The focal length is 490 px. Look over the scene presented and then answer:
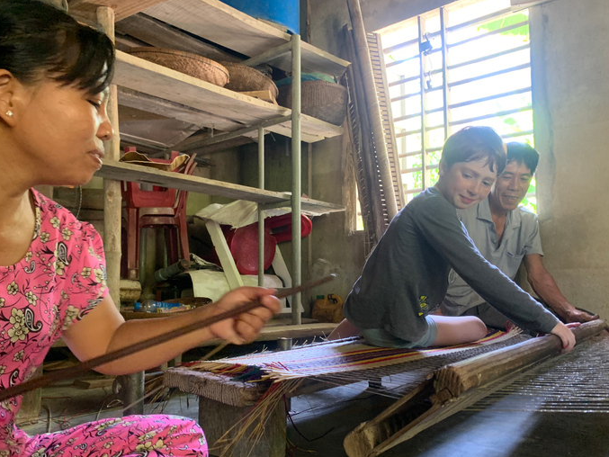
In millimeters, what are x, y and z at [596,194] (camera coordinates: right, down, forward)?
(1880, -217, 3090)

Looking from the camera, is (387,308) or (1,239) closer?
(1,239)

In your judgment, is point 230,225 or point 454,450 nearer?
point 454,450

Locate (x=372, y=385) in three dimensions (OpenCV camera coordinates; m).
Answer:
(0.29, 0.65, 2.02)

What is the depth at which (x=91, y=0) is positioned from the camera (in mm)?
2217

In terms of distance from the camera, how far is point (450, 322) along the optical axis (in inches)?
92.0

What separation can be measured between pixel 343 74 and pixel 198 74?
184cm

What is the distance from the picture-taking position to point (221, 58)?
3.86m

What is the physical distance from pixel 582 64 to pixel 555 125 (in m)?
0.42

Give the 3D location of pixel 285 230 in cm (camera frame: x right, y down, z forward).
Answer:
(-18, 2, 460)

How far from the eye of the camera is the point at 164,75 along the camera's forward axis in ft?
9.06

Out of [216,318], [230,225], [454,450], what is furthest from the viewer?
[230,225]

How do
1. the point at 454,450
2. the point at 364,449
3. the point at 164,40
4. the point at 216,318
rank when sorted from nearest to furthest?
1. the point at 216,318
2. the point at 364,449
3. the point at 454,450
4. the point at 164,40

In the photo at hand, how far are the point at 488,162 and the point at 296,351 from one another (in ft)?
3.97

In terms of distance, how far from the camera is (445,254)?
2.01 metres

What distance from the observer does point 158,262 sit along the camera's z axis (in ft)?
14.8

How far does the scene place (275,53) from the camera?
374 centimetres

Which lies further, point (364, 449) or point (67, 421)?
point (67, 421)

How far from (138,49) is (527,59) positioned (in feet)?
8.84

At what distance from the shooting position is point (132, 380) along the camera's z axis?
2258mm

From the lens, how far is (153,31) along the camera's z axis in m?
3.45

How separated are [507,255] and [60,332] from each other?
2.81 metres

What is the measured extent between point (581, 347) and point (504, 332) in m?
0.52
